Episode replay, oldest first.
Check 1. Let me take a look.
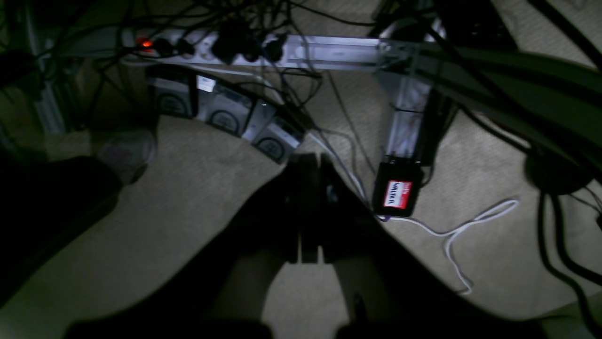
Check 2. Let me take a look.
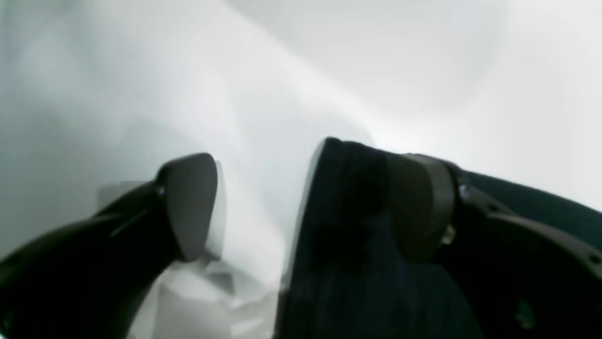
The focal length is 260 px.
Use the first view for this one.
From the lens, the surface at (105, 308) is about one hundred six centimetres away.
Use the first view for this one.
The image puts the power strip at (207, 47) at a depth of forty-six centimetres.
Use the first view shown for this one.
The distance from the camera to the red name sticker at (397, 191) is sixty centimetres.
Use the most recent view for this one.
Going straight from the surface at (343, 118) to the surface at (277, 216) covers six centimetres.
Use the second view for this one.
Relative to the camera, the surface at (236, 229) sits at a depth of twelve centimetres.
